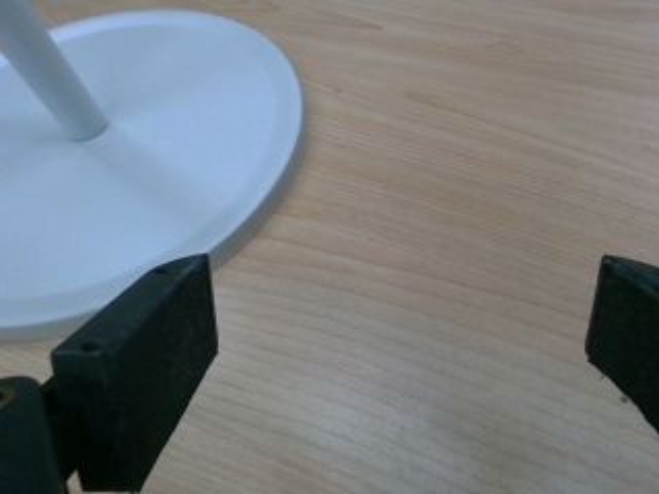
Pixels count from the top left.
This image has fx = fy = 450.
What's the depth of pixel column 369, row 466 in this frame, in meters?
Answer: 0.138 meters
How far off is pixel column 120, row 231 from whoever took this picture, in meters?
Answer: 0.191 meters
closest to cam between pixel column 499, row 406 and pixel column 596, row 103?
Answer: Pixel column 499, row 406
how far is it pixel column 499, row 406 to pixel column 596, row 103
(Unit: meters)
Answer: 0.163 meters
